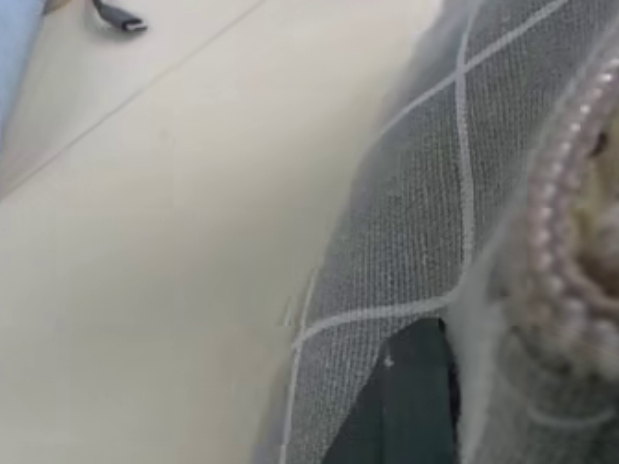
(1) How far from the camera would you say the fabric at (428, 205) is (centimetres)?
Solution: around 11.8 cm
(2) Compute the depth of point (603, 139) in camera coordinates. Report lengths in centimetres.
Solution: around 6.2 cm
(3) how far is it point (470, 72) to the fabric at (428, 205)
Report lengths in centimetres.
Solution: around 2.9 cm
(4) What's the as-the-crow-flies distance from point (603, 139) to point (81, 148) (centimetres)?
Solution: around 23.9 cm
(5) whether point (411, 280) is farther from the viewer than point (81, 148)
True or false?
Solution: false
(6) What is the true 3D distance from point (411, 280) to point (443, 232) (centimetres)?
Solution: around 0.9 cm
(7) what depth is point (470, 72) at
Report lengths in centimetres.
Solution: around 13.1 cm
